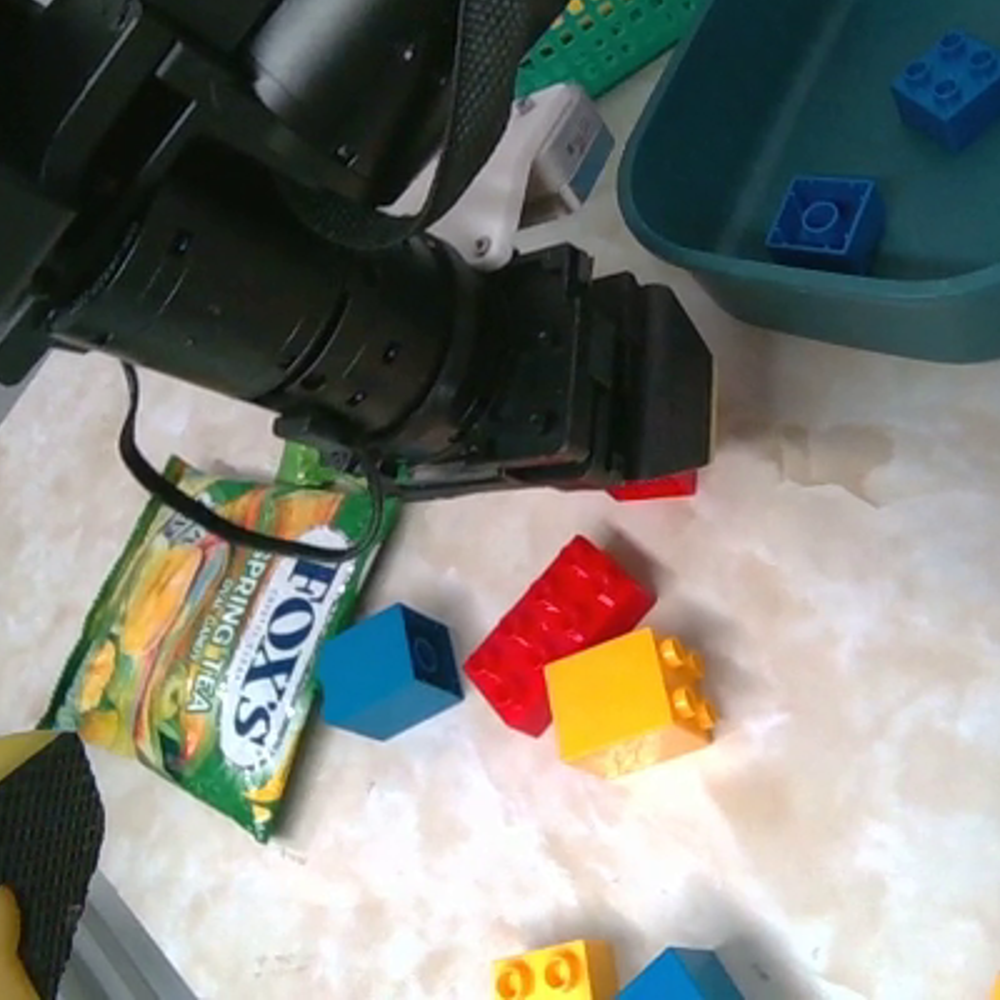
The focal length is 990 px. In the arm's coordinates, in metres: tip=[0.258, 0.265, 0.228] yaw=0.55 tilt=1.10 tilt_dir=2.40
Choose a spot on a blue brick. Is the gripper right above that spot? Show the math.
Blue brick: pixel (956, 88)
Where the gripper would land: (975, 946)
Gap right in the image ≈ 0.059 m
Gap up in the image ≈ 0.262 m
Image right, in the arm's axes = (cos(yaw), sin(yaw)) = (cos(0.55), sin(0.55)) = (0.853, 0.523)
Image up, in the arm's axes = (-sin(yaw), cos(yaw)) = (-0.523, 0.853)
Move = gap right · image right + gap up · image up = 0.059 · (0.853, 0.523) + 0.262 · (-0.523, 0.853) = (-0.087, 0.254) m
Goal = tip + move = (0.258, 0.265) + (-0.087, 0.254) = (0.171, 0.519) m
Distance to move = √((-0.087)² + 0.254²) = 0.268 m
Lined up (within 0.02 m)? 0.268 ≥ 0.02, so no
